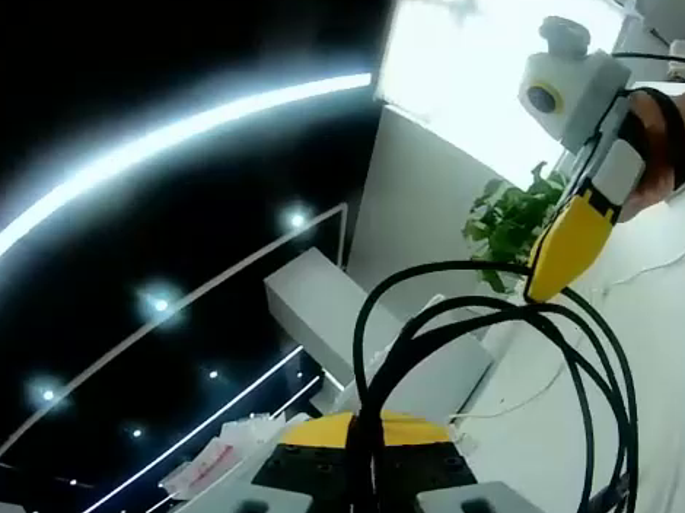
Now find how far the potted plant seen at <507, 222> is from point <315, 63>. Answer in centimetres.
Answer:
Approximately 225.3 cm.
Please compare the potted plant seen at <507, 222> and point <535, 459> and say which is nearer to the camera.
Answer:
Point <535, 459>.
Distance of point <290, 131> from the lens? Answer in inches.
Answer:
Approximately 102.1 in.
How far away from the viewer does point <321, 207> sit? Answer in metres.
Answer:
Approximately 3.570 m.
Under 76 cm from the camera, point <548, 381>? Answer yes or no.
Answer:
Yes.
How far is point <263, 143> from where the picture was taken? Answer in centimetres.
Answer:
Approximately 248.7 cm.
